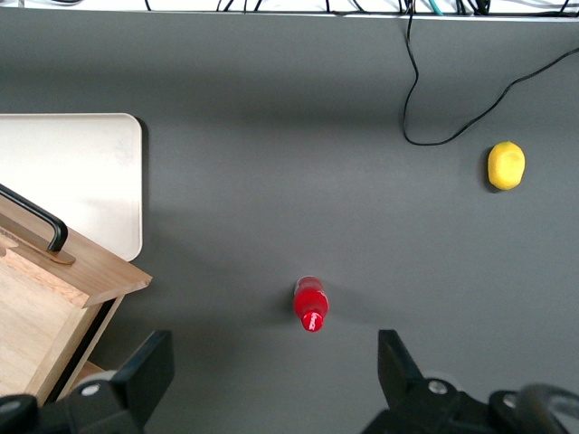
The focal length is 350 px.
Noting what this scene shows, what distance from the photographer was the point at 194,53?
625 millimetres

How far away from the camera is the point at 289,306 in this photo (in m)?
0.630

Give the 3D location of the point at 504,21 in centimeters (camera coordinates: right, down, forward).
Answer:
(37.9, -35.3, 62.2)

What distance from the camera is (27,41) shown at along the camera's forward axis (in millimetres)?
626

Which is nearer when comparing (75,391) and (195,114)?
(75,391)

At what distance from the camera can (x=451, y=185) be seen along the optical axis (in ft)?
2.050

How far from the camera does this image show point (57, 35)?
0.626 m

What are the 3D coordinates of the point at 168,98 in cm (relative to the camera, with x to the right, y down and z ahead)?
(-22.6, -21.5, 62.6)

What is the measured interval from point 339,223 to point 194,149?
0.965 feet

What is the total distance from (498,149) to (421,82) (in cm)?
18.0

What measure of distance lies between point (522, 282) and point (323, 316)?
0.413 meters

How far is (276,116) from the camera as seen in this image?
625mm

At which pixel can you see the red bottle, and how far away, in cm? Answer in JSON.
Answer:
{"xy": [309, 305], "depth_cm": 47.0}

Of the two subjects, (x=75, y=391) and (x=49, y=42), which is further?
(x=49, y=42)

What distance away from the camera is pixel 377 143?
625mm

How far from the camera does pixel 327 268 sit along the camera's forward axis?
2.061 feet

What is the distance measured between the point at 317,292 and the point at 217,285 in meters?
0.206
